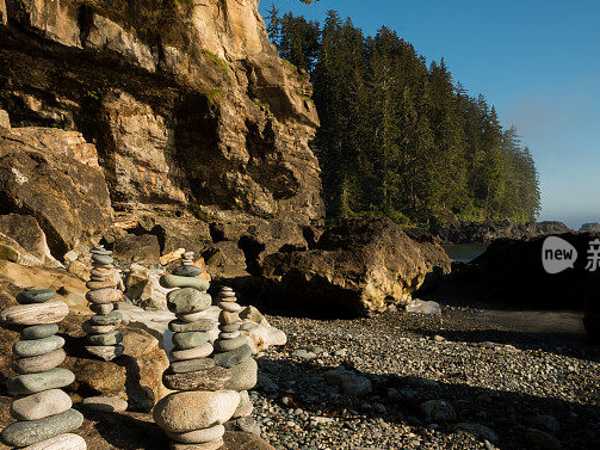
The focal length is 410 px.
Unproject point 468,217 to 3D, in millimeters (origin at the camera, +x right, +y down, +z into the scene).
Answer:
(27761, -1069, 65179)

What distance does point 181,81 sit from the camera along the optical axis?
19.8 m

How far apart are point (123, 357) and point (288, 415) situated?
8.45ft

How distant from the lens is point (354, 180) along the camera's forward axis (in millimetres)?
54930

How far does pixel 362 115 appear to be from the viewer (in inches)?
2168

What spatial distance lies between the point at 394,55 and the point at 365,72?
9886 mm

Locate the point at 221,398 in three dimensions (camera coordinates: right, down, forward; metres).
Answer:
(-0.66, 1.47, 3.40)

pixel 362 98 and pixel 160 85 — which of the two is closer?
pixel 160 85

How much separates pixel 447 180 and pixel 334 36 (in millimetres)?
28588

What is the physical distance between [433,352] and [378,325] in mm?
3301

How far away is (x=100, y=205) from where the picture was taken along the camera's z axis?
17.4 meters

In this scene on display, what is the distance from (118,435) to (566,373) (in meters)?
10.4

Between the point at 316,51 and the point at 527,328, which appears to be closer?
the point at 527,328

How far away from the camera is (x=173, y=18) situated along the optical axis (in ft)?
63.9

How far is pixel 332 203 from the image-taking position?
53016 millimetres

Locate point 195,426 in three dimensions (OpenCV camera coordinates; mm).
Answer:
(-824, 1609, 3197)

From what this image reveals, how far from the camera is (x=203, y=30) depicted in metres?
20.7

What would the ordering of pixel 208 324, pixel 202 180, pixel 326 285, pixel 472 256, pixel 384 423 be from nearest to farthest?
pixel 208 324 → pixel 384 423 → pixel 326 285 → pixel 202 180 → pixel 472 256

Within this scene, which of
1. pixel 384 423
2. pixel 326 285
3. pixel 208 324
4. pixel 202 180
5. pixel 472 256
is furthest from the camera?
pixel 472 256

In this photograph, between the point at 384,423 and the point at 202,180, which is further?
the point at 202,180

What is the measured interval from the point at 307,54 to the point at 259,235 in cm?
5297

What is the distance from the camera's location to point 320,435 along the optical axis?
18.1ft

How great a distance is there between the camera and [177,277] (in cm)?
397
